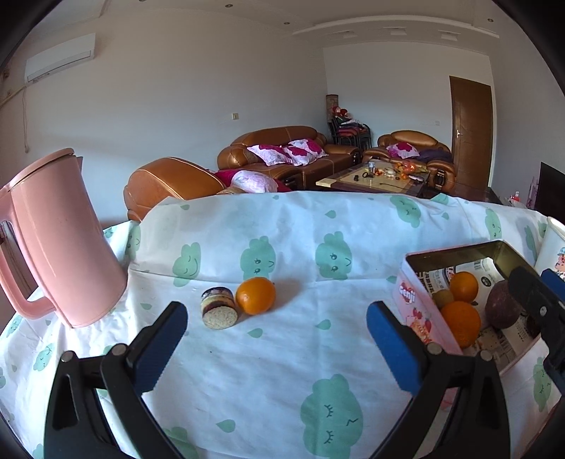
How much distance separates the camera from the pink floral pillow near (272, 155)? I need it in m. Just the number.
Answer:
2.234
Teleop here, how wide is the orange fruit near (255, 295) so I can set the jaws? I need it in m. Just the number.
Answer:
0.038
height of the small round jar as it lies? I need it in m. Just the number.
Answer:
0.029
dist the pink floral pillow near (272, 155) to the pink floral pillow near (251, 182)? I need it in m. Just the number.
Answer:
1.131
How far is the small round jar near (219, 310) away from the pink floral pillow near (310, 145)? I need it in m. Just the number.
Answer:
3.056
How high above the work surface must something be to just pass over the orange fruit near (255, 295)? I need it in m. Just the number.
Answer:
0.028
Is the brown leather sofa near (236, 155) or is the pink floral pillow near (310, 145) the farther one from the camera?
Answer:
pink floral pillow
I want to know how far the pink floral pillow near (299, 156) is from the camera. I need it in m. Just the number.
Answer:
2.489
